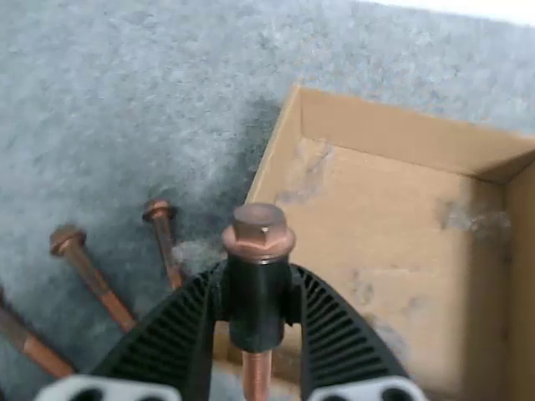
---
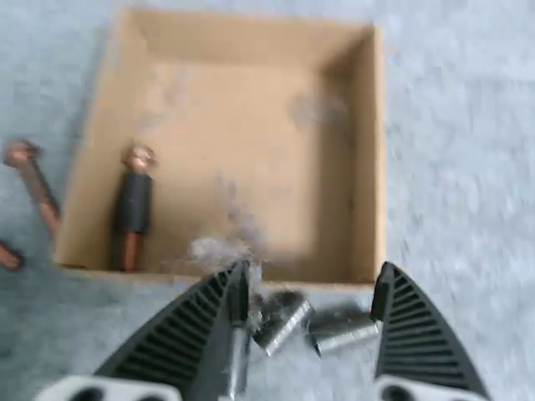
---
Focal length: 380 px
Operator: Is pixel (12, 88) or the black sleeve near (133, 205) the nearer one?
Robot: black sleeve near (133, 205)
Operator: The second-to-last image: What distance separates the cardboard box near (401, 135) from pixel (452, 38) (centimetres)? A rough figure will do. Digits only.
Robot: 16
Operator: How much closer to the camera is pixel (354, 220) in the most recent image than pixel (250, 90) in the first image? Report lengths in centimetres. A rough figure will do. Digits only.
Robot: 7
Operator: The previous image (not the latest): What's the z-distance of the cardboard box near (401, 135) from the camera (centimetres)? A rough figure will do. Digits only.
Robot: 24
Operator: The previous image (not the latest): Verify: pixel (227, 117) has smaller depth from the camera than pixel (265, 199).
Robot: No
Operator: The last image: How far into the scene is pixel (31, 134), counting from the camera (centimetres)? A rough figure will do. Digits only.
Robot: 25
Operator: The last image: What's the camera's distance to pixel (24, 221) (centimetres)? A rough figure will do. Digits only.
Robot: 23
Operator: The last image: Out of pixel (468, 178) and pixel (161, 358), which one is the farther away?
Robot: pixel (468, 178)
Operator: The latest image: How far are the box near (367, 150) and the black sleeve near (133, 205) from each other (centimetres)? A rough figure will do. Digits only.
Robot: 14
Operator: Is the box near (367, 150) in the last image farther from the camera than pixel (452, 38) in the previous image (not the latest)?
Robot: No
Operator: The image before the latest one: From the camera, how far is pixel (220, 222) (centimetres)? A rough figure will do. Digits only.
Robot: 25
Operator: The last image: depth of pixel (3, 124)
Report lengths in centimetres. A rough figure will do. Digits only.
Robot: 25
